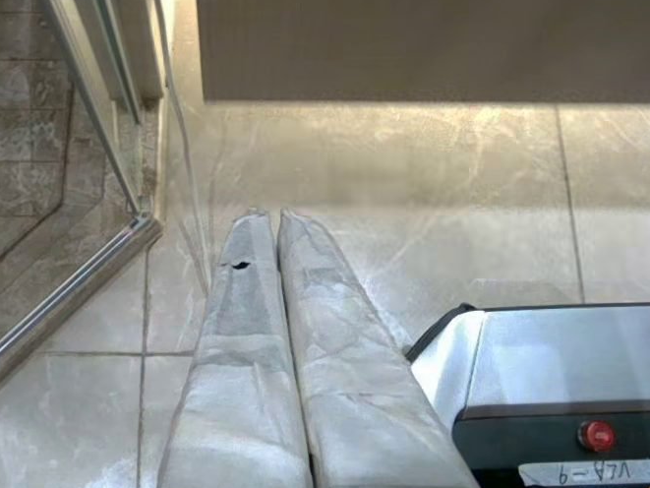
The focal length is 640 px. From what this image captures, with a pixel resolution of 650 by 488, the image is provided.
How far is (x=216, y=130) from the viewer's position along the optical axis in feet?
2.590

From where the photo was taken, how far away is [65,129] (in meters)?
0.758

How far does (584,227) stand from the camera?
802 millimetres

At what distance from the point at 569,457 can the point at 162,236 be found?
0.473m

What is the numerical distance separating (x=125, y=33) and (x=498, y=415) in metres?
0.494

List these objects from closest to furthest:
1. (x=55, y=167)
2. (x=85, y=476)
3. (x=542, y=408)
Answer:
1. (x=542, y=408)
2. (x=85, y=476)
3. (x=55, y=167)

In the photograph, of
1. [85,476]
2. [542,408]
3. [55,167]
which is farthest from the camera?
[55,167]

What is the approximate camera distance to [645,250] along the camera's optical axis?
804mm

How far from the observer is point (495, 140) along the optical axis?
2.687 ft

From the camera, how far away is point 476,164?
80.8 cm

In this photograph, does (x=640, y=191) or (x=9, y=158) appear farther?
(x=640, y=191)

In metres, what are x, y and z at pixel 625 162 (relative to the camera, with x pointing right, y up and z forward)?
(0.349, 0.095, 0.830)

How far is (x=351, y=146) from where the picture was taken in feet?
2.626

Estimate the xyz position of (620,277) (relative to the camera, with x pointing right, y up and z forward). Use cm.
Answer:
(32.8, -3.9, 79.1)

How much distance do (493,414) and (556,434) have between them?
2.00 inches

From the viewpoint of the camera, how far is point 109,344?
703mm

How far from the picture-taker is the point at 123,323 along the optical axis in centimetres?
71.3

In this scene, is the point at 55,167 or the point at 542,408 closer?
the point at 542,408

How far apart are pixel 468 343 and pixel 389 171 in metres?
0.285

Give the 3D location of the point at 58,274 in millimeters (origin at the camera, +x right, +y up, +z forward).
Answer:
(-306, -34, 696)

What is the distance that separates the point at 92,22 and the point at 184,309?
333 mm
